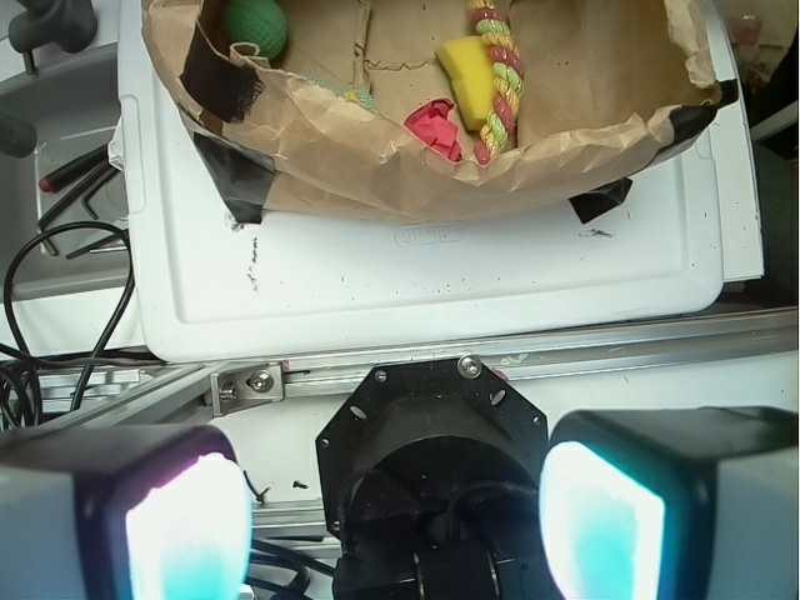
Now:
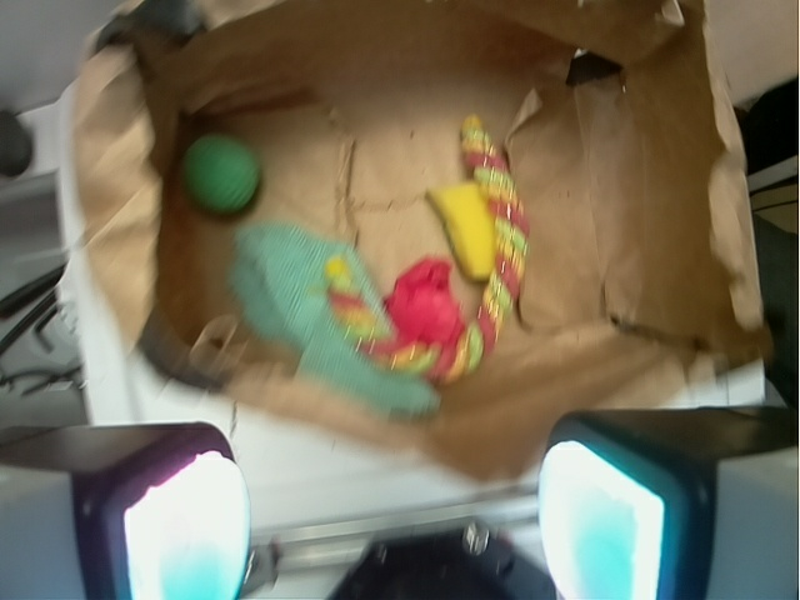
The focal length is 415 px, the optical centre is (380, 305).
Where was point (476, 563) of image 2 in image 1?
[468, 382]
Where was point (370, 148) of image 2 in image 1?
[386, 17]
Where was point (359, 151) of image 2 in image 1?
[375, 20]
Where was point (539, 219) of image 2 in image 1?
[538, 82]
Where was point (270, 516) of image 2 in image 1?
[281, 344]
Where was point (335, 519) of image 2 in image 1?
[340, 347]
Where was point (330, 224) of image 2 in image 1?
[348, 80]
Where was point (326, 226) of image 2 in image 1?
[344, 82]
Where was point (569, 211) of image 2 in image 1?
[566, 76]
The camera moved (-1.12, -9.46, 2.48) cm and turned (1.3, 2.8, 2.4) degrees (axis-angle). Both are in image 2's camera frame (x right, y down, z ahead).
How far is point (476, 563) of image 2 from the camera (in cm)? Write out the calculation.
Same point in image 1: (468, 382)
Lens distortion: too large to triangulate
Depth ~ 22.5 cm
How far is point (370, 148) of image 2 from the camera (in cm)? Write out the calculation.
Same point in image 1: (386, 17)
Lens distortion: too large to triangulate
Depth ~ 25.1 cm
